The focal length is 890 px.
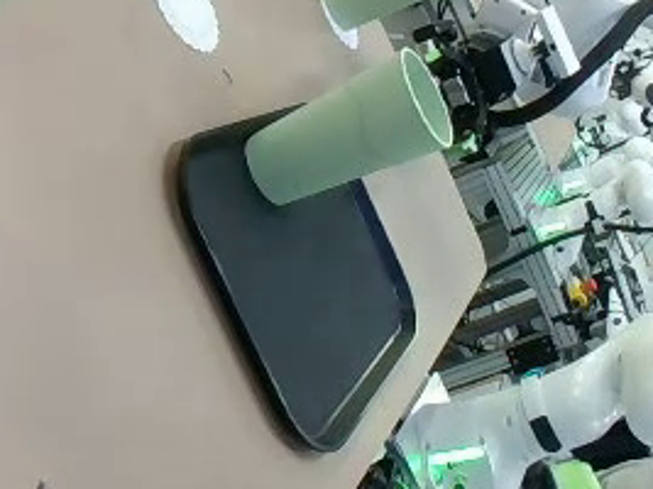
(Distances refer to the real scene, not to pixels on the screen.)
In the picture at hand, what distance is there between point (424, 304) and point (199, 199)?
423 millimetres

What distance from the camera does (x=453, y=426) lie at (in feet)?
4.01

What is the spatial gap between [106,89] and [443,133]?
0.28 m

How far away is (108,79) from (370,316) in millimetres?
365

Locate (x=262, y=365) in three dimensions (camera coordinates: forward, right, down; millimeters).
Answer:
(626, -45, 86)

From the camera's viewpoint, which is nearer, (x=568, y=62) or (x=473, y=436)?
(x=568, y=62)

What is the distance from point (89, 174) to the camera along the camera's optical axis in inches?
21.42

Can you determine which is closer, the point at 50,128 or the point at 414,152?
the point at 50,128

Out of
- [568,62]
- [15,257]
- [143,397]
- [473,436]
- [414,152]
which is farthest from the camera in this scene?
[473,436]

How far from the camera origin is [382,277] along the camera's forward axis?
90.7cm

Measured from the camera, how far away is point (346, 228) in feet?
2.83

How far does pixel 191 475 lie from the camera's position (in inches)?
20.94

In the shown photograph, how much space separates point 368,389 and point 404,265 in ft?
0.82

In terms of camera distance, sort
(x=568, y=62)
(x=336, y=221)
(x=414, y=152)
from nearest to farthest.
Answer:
(x=414, y=152)
(x=336, y=221)
(x=568, y=62)

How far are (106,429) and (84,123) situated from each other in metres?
0.20

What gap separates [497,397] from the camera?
1.22m

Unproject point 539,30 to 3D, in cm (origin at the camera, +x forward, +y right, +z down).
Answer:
(92.3, 23.2, -23.0)

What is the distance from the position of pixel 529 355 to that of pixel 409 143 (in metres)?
2.33

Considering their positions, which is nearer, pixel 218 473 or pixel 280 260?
pixel 218 473

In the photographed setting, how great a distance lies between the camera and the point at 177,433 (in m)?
0.53

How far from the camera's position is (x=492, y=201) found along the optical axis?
289.1cm

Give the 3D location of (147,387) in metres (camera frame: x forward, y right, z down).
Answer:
(0.527, -0.108, 0.087)

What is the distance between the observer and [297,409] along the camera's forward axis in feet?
2.18
